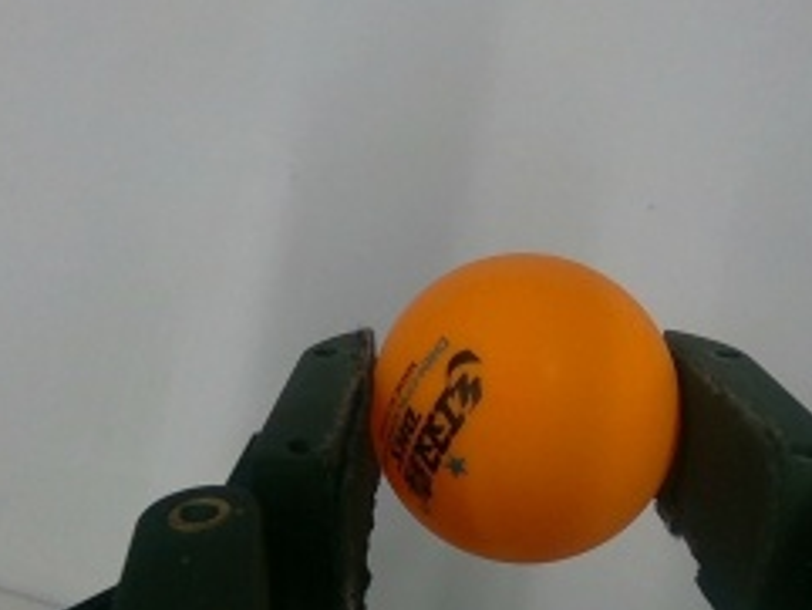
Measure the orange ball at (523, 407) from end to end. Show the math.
Physical span ≈ 3.5 cm
Edge pixels: (523, 254), (523, 561)
Span in the image = 561 − 254 = 307 px
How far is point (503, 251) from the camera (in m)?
0.249
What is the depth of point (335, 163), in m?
0.269
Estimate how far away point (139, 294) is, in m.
0.281
